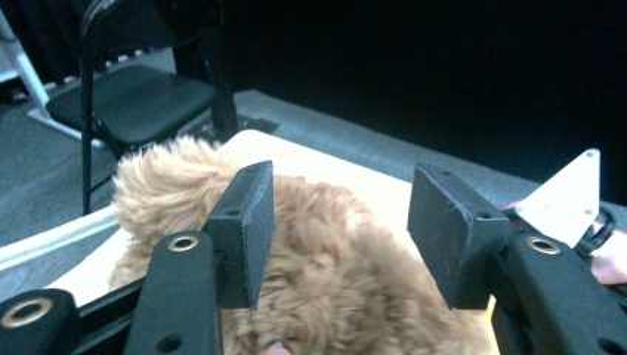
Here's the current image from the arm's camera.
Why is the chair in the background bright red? The chair in the background is actually black, not red.
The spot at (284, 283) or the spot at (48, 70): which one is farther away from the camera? the spot at (48, 70)
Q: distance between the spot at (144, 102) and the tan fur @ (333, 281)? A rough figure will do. approximately 101 cm
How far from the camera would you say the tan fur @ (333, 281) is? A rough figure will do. approximately 9 cm
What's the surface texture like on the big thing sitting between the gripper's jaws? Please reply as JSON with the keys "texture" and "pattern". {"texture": "fluffy and shaggy", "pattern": "none"}
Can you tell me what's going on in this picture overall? A dark gripper with two open jaws is positioned over a fluffy, tan-brown furry object resting on a pale surface. Behind it are a black chair on a grey floor and a very dark backdrop. A white, roughly triangular piece is visible at the right.
